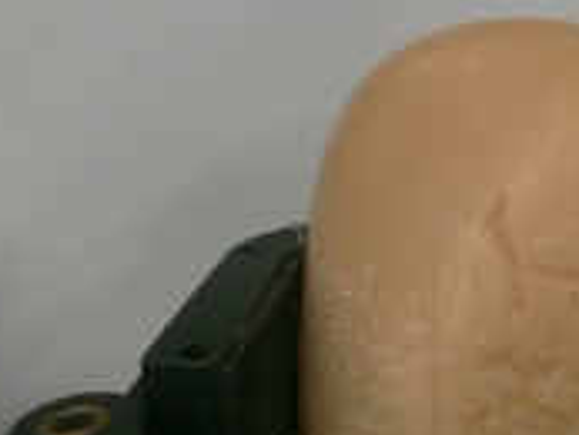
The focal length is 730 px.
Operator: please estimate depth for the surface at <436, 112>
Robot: Maybe 8.5 cm.
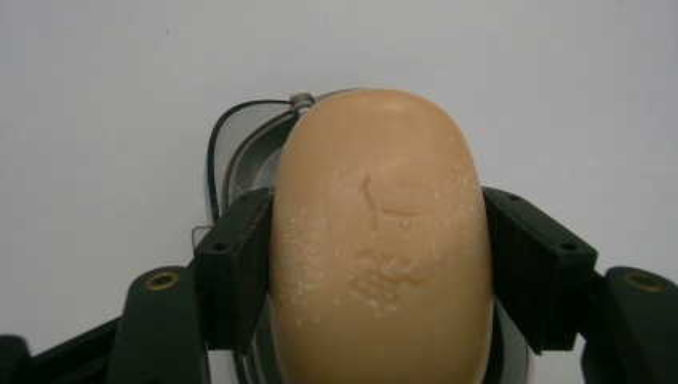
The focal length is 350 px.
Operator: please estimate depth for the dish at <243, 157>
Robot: Maybe 13.9 cm.
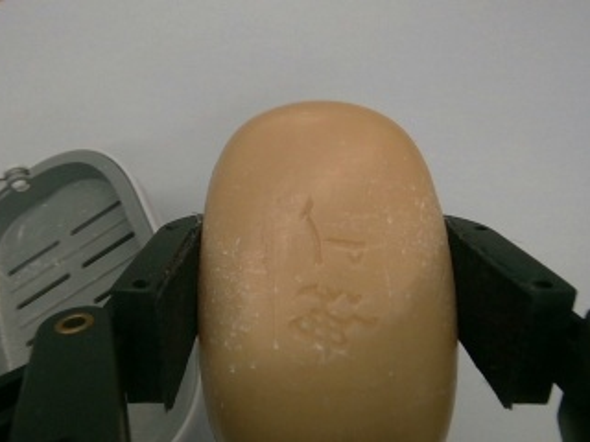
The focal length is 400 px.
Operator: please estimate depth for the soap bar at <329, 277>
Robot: Maybe 7.5 cm.
